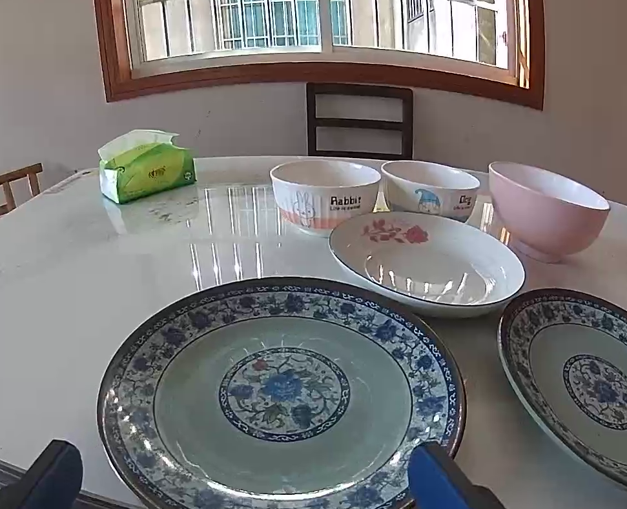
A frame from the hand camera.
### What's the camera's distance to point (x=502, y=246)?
34 cm.

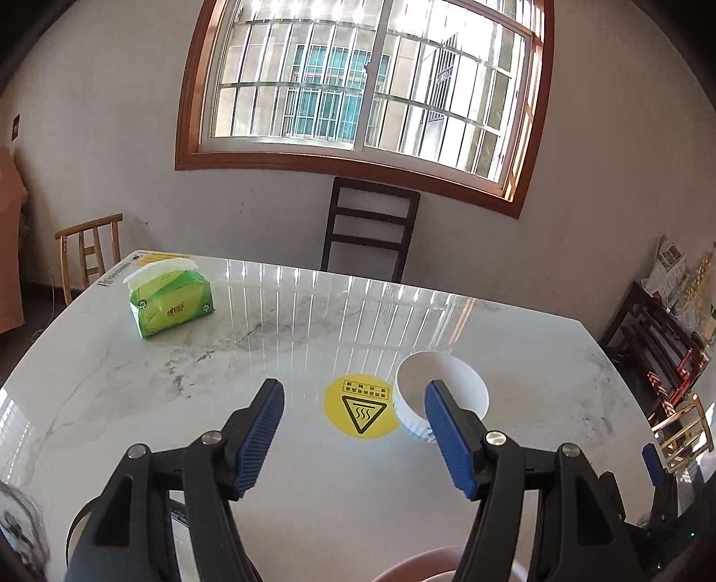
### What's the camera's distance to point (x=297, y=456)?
25 cm.

